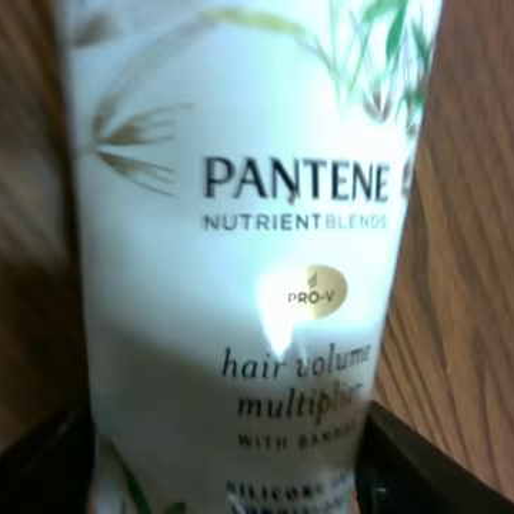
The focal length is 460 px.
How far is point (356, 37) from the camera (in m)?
0.06
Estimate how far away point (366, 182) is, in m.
0.07
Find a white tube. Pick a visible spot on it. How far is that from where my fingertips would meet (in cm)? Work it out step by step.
Where the fingertips would meet: pixel (220, 425), depth ≈ 9.5 cm
White tube: pixel (249, 100), depth ≈ 6.0 cm
Ahead = object depth - fingertip depth = 6.0 - 9.5 = -3.5 cm
Right of the fingertips ≈ 0.4 cm
Down from the fingertips ≈ -5.5 cm
Straight-line distance = √(ahead² + right² + down²) = √((-3.5)² + 0.4² + (-5.5)²) = 6.5 cm
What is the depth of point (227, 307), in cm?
6.6
